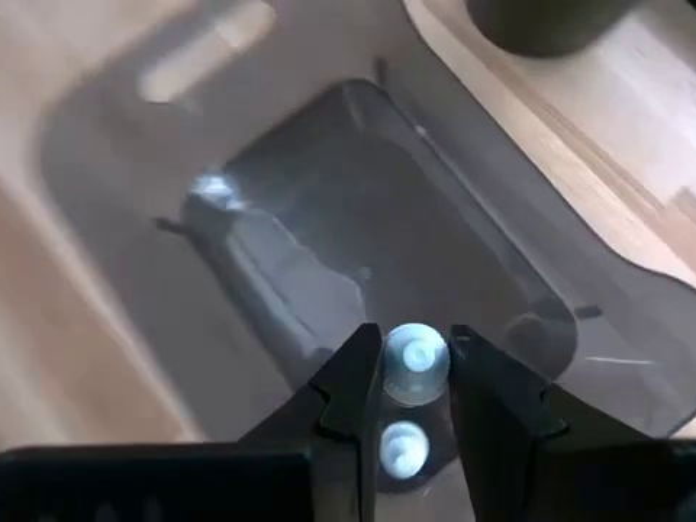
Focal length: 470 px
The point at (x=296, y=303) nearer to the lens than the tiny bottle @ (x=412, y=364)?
No.
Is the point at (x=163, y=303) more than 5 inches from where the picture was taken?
Yes.
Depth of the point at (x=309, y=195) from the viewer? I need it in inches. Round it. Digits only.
9
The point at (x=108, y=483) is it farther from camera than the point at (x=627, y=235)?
No.
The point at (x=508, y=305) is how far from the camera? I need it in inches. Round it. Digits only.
8
